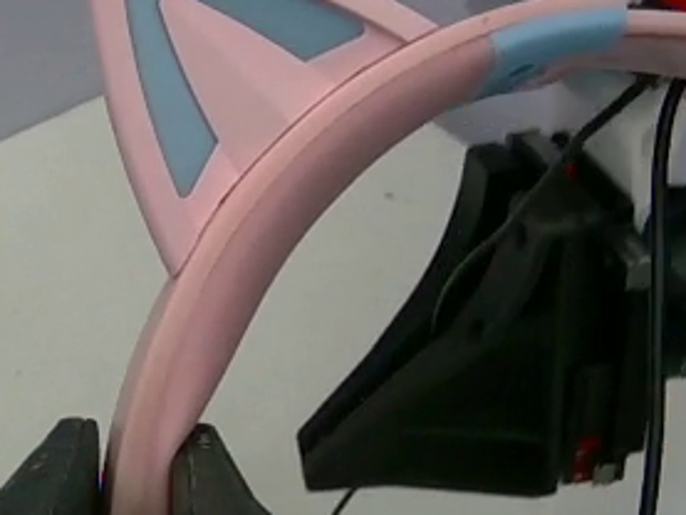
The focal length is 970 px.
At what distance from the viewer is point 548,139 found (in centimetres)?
30.5

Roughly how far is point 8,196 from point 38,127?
0.091 metres

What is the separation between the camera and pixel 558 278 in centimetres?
27.2

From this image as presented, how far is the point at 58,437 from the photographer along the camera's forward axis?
0.420ft

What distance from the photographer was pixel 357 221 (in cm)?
82.9

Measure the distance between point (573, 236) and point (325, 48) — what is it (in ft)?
0.468

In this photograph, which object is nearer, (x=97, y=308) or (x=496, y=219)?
(x=496, y=219)

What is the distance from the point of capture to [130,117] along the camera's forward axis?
12.8 cm

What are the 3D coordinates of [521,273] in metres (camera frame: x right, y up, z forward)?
(0.047, -0.005, 0.276)

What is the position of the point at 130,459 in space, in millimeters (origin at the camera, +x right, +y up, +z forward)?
(-27, -26, 119)

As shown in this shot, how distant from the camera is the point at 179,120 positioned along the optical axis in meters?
0.130

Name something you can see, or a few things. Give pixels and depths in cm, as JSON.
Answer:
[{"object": "headband", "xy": [189, 323], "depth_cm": 12.1}]

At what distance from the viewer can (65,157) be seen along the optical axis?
2.687 ft

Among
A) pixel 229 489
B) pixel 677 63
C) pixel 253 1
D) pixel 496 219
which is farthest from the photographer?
pixel 496 219

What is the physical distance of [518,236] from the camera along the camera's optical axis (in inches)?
11.02

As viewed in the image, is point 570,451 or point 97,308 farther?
point 97,308

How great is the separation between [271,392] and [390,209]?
225mm

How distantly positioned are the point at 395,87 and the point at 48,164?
0.720 metres
